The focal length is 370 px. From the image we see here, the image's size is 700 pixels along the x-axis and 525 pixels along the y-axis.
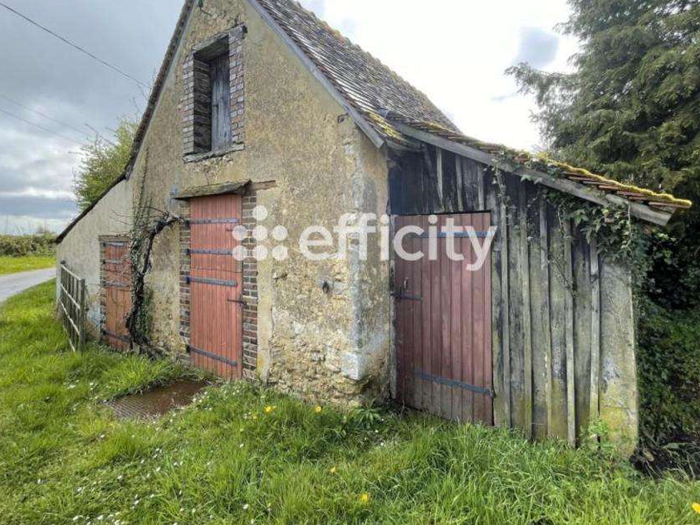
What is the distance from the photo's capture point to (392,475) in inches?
122

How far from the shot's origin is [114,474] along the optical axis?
355cm

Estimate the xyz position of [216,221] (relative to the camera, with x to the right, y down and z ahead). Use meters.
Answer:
(-2.03, -0.66, 5.70)

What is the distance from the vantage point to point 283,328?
490 centimetres

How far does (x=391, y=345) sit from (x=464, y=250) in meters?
1.53

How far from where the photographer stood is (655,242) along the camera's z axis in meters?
7.54

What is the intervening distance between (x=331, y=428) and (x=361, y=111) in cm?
338

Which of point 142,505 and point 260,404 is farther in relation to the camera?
point 260,404

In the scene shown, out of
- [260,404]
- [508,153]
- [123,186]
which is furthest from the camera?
[123,186]

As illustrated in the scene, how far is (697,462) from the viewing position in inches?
149

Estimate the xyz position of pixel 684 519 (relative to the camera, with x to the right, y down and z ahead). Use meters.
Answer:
(2.00, 1.53, 2.22)

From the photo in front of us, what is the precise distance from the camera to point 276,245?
4.93 meters

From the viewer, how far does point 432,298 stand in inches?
170

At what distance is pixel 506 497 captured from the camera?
266 cm

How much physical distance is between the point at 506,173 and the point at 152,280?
635cm

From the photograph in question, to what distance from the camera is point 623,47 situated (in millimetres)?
7244

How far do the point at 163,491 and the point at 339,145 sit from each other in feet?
12.1

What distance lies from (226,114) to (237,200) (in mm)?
1668

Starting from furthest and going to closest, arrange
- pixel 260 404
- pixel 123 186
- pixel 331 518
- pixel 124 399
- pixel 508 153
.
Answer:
1. pixel 123 186
2. pixel 124 399
3. pixel 260 404
4. pixel 508 153
5. pixel 331 518

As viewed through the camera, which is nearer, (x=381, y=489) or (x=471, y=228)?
(x=381, y=489)

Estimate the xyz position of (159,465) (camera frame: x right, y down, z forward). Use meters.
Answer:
(-1.75, 1.86, 3.62)

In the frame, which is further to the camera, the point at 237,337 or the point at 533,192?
the point at 237,337

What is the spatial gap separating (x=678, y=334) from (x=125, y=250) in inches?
414
